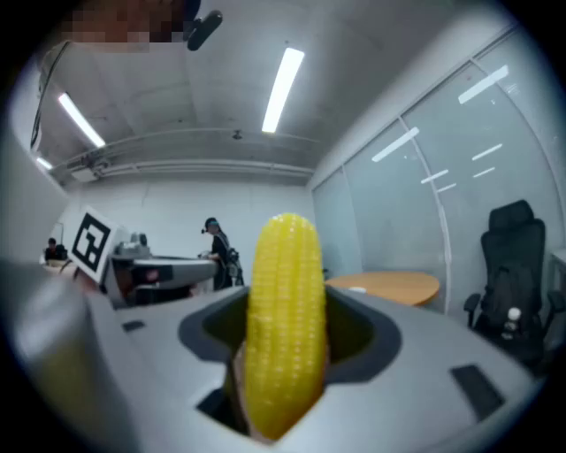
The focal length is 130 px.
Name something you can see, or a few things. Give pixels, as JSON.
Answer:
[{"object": "cob", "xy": [286, 318]}]

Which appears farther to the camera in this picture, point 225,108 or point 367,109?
point 225,108

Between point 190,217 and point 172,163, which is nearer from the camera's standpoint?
point 172,163

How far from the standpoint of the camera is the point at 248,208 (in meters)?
2.788

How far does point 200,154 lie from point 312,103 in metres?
2.545

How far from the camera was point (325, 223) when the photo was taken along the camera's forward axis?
99.82 inches

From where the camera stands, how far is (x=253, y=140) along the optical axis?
97.65 inches

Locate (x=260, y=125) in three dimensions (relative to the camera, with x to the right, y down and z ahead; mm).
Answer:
(-519, -2057, 2421)

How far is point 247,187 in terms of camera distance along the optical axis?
2881 mm

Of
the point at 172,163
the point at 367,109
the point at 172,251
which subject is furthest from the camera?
the point at 172,251

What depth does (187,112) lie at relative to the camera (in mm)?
1879

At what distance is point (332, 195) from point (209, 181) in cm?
261.6

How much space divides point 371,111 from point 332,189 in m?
1.398

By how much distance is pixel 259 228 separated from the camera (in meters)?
2.750

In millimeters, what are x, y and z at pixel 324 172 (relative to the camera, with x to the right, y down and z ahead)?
(784, -1013, 2519)

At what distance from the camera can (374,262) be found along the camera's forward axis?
1492 millimetres

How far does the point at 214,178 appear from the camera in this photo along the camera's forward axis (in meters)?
2.711

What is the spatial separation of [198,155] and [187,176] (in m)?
0.548
